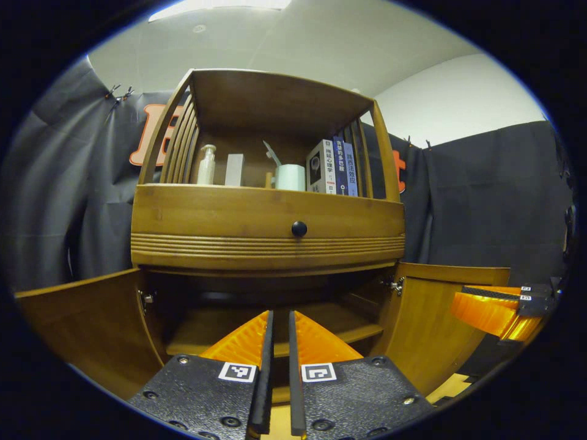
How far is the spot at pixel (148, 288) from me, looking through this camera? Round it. 0.24 metres.
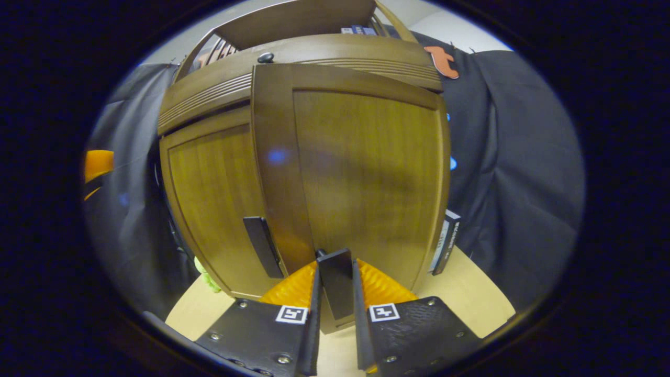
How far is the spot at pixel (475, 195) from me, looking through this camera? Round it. 0.65 metres.
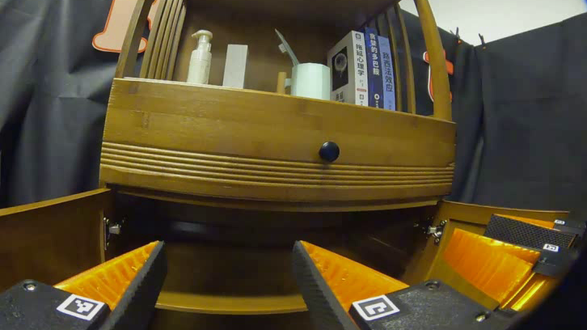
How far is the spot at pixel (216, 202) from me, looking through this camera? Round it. 0.28 metres.
